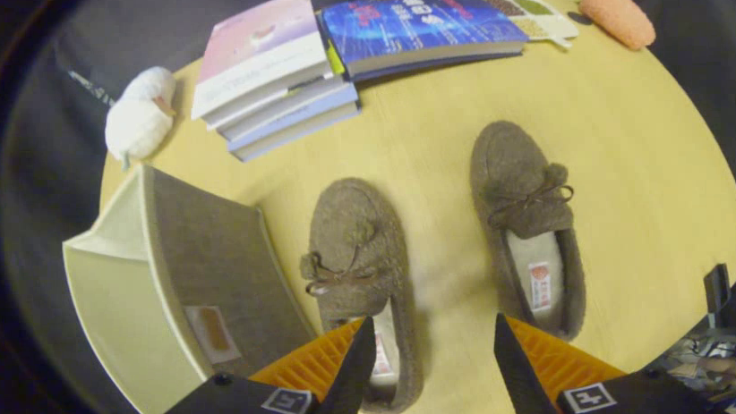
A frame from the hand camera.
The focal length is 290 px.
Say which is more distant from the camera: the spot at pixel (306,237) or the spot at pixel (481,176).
Farther: the spot at pixel (306,237)
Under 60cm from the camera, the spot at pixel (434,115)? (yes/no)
Yes.
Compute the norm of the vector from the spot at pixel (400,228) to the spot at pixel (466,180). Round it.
Roughly 9cm.
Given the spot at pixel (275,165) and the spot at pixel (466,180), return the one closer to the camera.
I'd say the spot at pixel (466,180).
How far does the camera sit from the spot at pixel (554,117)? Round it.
The spot at pixel (554,117) sits about 29cm away.
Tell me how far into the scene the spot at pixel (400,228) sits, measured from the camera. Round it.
That's 28cm.
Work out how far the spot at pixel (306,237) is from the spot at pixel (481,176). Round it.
My estimate is 18cm.
